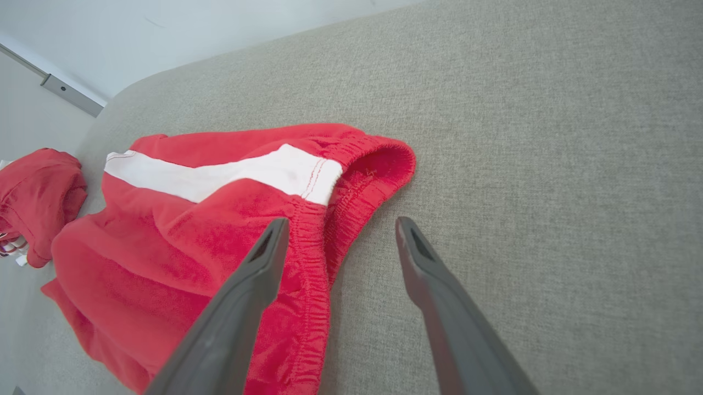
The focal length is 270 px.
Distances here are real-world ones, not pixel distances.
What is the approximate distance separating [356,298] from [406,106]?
12.8cm

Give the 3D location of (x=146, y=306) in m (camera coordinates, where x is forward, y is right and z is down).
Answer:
(0.158, -0.122, 0.067)

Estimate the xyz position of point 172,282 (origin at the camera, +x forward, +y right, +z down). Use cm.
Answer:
(15.3, -10.2, 5.0)

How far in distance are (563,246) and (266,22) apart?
52.9cm

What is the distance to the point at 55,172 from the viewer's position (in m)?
0.297

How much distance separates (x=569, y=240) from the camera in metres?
0.119

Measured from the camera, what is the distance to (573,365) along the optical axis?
0.103 m

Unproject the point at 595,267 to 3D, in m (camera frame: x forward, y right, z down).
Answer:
(0.112, 0.106, 0.031)

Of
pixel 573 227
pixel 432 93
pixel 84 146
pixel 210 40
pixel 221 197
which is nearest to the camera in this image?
pixel 573 227

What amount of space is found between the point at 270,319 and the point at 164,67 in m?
0.732

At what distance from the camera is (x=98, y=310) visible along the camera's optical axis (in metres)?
0.157

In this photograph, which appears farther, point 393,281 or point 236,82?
point 236,82

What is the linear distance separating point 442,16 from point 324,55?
4.23 inches

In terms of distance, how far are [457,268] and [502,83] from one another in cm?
11.9

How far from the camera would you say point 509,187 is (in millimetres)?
138

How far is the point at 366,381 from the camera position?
13.0 cm

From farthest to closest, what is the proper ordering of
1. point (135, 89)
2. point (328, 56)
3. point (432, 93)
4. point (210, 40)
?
point (210, 40) > point (135, 89) > point (328, 56) > point (432, 93)

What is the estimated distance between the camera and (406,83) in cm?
19.4

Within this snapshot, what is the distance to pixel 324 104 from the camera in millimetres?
215

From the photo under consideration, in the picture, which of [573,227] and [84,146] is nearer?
[573,227]

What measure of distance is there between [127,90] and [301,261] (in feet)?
1.732

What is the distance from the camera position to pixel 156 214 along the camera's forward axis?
0.584 feet

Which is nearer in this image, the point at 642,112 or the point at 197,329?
the point at 197,329
